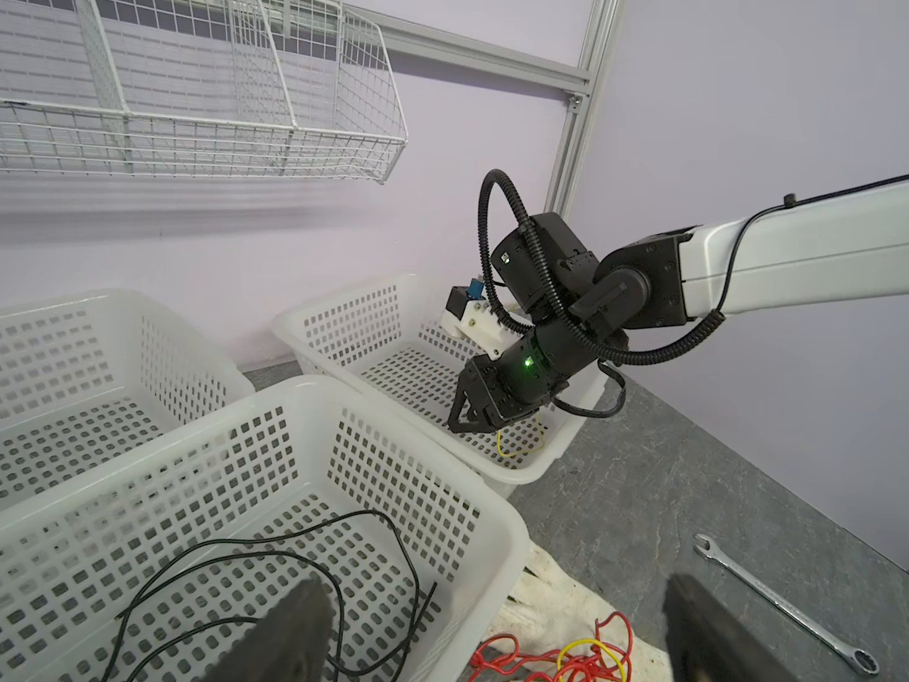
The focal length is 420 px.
Query: If the white glove were reflected across the gripper in the camera view, which side of the gripper would it end up on, right or left?
Result: left
Query: With columns numbered from the right edge, is the column shift that would bring the basket at (4, 609) to the centre positive or negative?
Result: negative
